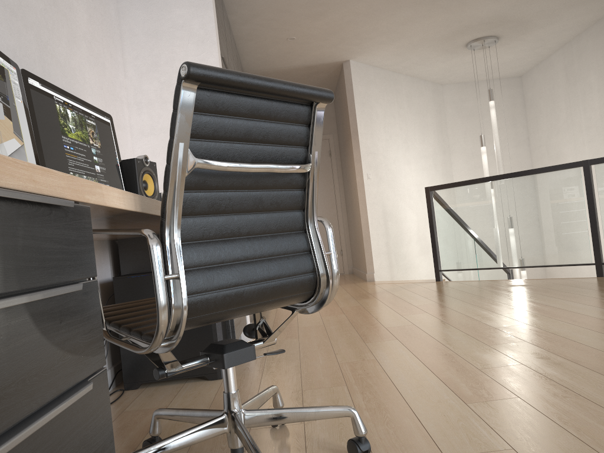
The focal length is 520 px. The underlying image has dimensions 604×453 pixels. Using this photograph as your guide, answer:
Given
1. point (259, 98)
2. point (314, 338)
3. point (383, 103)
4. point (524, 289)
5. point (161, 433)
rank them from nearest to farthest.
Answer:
point (259, 98) < point (161, 433) < point (314, 338) < point (524, 289) < point (383, 103)

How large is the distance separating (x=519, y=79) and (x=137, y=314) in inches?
316

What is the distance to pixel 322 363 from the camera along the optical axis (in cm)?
251

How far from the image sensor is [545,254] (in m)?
4.75

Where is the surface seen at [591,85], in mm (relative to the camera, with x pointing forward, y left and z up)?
(6254, -3459, 1689)

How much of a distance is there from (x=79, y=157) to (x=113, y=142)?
39 cm

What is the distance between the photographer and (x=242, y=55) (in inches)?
228

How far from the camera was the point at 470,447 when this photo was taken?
4.58ft

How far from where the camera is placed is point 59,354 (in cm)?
73

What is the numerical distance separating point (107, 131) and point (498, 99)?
7.00 meters

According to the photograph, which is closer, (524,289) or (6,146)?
(6,146)

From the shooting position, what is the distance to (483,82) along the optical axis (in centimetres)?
799

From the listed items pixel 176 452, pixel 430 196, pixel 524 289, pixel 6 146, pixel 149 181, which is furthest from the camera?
pixel 430 196

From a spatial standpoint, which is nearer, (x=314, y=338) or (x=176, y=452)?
(x=176, y=452)

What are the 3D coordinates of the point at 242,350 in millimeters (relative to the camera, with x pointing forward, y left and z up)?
(1367, 155, -324)

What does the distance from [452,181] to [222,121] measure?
717 cm

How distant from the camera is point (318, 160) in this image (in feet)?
4.71

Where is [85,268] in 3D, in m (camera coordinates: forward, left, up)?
(0.86, 0.35, -0.07)

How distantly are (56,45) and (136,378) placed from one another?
1535mm

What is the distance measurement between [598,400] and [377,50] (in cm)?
519

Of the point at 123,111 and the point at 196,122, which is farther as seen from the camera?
the point at 123,111

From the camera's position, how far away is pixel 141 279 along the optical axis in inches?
95.5

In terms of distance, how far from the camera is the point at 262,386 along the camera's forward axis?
7.29 ft
